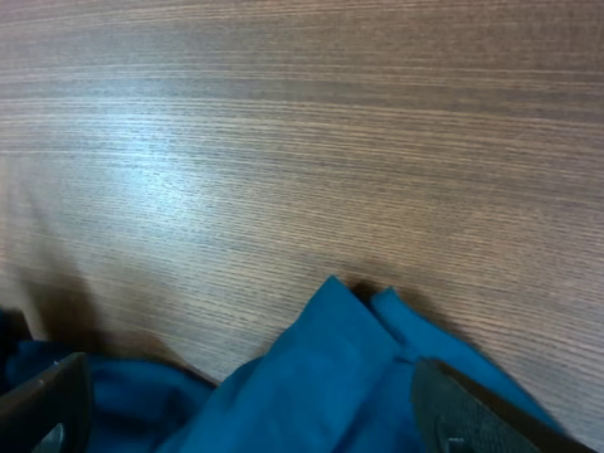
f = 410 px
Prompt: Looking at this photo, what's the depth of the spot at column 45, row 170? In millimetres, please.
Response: 309

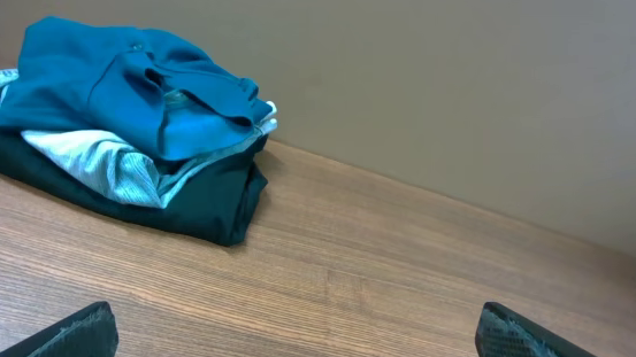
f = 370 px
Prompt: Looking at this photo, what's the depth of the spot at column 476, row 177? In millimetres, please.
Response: 657

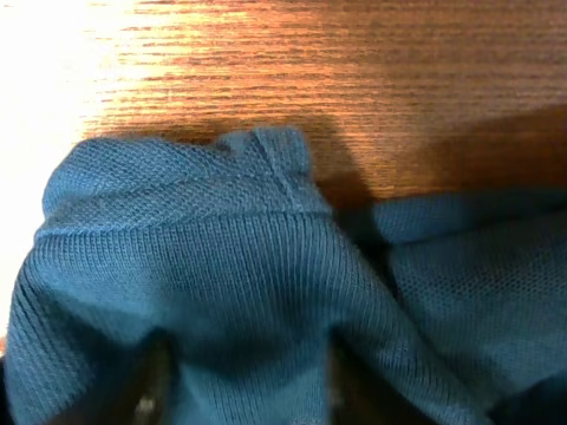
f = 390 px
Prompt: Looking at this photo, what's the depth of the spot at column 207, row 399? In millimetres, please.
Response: 87

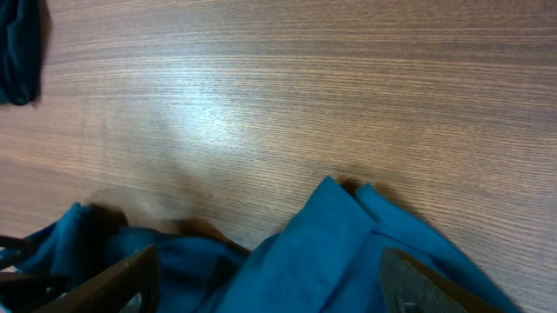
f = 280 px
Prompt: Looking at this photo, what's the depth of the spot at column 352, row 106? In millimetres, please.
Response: 243

